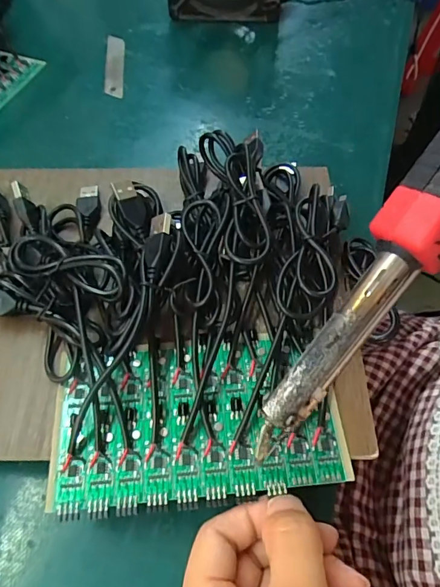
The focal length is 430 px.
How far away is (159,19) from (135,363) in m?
0.408

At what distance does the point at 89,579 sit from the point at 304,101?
0.394 metres

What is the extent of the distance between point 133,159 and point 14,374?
213 millimetres

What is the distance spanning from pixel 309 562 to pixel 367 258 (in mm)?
172

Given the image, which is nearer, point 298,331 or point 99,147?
point 298,331

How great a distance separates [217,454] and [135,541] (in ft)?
0.209

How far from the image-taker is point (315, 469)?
0.204 metres

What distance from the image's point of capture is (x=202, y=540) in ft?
0.609

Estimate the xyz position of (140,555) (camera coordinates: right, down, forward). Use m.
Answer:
(-0.040, 0.130, 0.214)

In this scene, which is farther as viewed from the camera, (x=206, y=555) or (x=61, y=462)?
(x=61, y=462)

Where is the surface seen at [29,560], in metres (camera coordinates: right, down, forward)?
(-0.095, 0.133, 0.214)

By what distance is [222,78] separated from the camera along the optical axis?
424mm

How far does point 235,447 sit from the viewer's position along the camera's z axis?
0.209 meters

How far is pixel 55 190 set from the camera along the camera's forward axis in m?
0.303

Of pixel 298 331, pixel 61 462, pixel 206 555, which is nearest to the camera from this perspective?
pixel 206 555

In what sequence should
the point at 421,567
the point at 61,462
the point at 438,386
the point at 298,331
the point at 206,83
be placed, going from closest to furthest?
the point at 61,462
the point at 298,331
the point at 421,567
the point at 438,386
the point at 206,83

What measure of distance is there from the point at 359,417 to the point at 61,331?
6.27 inches

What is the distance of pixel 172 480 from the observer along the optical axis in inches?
7.95

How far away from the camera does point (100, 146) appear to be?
373 millimetres

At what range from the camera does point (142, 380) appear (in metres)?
0.227

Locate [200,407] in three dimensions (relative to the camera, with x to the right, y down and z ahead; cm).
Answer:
(-0.9, 5.6, 21.3)

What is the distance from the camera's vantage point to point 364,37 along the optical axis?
0.458 metres

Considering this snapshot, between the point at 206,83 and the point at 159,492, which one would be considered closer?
the point at 159,492
